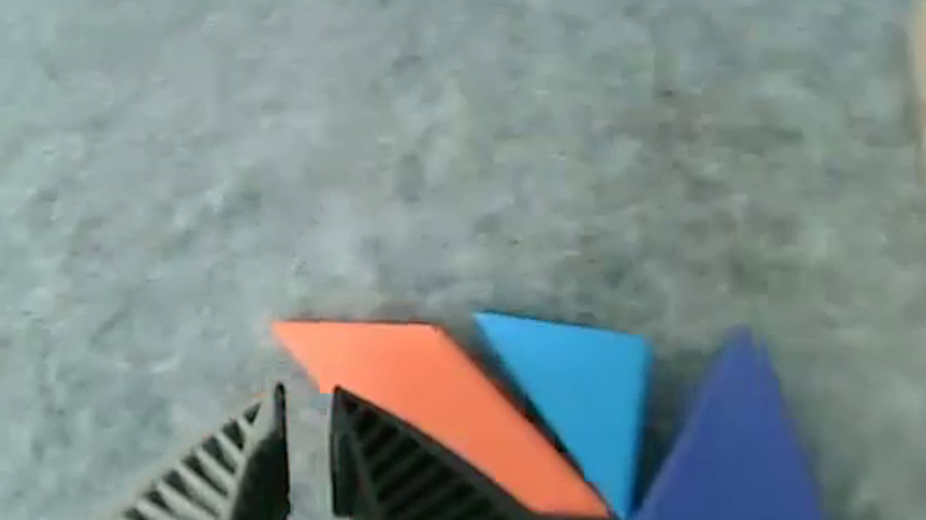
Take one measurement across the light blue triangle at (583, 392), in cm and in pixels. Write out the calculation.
Real size ~ 2.4 cm
Endpoints: (545, 421), (648, 344)
Size in the image = sqrt((648 - 545)**2 + (421 - 344)**2) = 129 px
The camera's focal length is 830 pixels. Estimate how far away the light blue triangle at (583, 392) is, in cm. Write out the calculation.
Depth = focal length * real size / size in the image = 830 * 2.4 / 129 = 15.4 cm
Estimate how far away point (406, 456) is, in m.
0.11
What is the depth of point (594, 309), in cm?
16.5
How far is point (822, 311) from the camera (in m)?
0.16
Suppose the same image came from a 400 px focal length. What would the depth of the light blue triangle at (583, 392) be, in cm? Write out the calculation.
Depth = focal length * real size / size in the image = 400 * 2.4 / 129 = 7.4 cm
